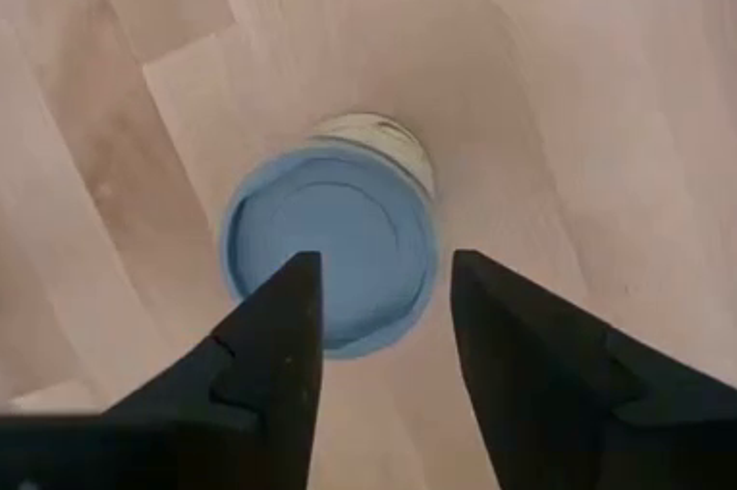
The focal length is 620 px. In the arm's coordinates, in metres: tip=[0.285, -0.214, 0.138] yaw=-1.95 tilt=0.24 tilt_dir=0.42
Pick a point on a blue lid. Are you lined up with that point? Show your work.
Blue lid: at (328, 201)
Where the gripper would land: (412, 202)
Error right in the image ≈ -0.025 m
Error up in the image ≈ -0.001 m
Image right, in the arm's axes = (cos(yaw), sin(yaw)) = (cos(-1.95), sin(-1.95)) = (-0.370, -0.929)
Image up, in the arm's axes = (-sin(yaw), cos(yaw)) = (0.929, -0.370)
Move = error right * image right + error up * image up = -0.025 * (-0.370, -0.929) + (-0.001) * (0.929, -0.370) = (0.008, 0.024) m
Goal = tip + move = (0.285, -0.214) + (0.008, 0.024) = (0.293, -0.190) m
Length of the move = sqrt(0.008^2 + 0.024^2) = 0.025 m
Lined up (within 0.02 m)? 0.025 >= 0.02, so no
